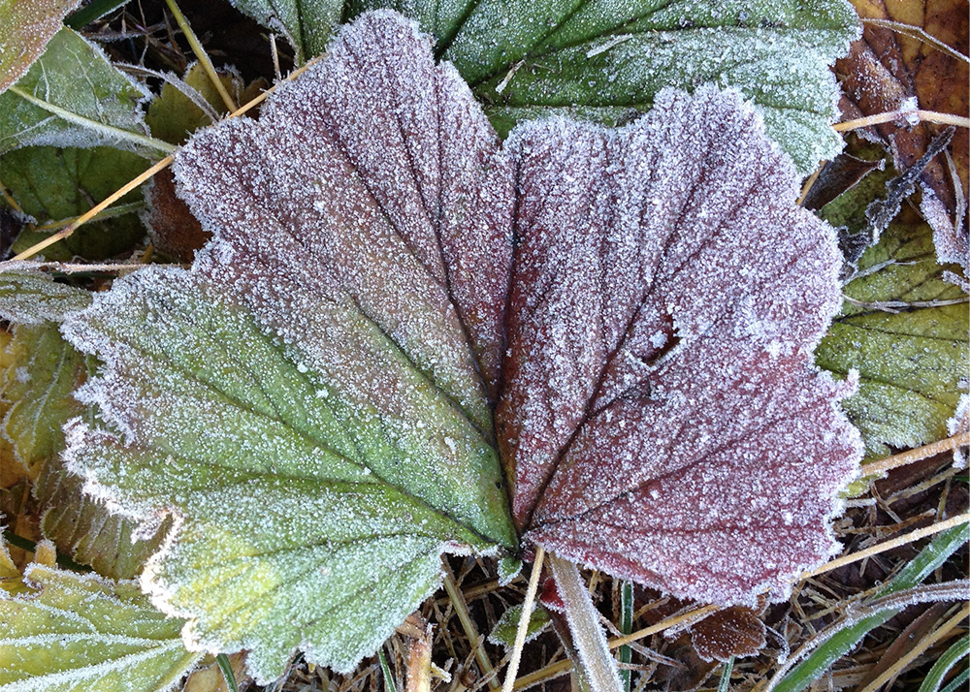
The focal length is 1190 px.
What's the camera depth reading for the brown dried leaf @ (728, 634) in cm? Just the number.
13.0
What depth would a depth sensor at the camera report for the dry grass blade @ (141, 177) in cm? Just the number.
12.8
